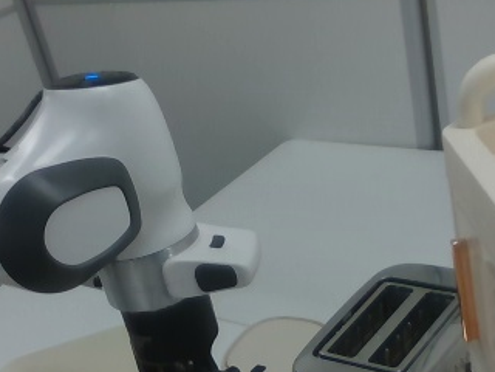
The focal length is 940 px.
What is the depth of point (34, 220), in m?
0.622
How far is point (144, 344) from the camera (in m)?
0.764
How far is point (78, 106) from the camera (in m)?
0.657
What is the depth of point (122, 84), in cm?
66.8
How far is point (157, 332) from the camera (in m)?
0.753
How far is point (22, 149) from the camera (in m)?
0.651
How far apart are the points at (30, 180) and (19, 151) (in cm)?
3.6
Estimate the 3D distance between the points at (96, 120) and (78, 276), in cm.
11.1
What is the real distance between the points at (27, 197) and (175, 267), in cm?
13.9
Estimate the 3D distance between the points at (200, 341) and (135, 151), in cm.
17.0
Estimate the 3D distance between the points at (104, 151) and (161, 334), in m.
0.161
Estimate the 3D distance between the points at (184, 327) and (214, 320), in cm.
3.6
